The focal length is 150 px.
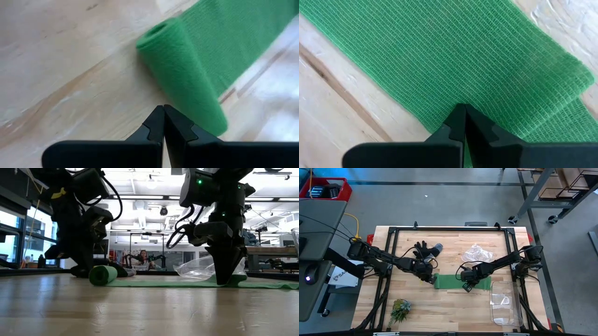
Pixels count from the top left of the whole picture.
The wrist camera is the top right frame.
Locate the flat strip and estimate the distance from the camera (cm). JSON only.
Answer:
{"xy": [460, 84], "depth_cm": 10.2}

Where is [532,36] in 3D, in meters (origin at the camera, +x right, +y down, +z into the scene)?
(0.047, -0.028, 0.087)

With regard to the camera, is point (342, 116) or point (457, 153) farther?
point (342, 116)

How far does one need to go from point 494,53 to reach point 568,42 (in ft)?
0.143

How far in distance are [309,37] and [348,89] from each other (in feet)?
0.145

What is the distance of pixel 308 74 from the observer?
0.377 ft

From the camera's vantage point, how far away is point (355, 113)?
11.9 cm

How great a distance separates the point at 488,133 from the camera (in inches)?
2.58

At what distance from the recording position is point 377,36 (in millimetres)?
101

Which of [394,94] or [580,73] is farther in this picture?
[394,94]

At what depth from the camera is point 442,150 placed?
3.5 cm

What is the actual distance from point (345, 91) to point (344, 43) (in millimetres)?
36

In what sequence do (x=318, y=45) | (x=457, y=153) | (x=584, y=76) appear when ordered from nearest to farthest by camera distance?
(x=457, y=153) < (x=584, y=76) < (x=318, y=45)

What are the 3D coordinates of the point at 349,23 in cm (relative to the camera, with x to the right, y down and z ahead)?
(-6.8, -4.1, 10.0)

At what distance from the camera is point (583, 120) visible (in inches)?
3.72

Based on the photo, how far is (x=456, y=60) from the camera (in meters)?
0.098

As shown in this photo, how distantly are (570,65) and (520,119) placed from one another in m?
0.043

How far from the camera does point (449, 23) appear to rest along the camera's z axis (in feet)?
0.302
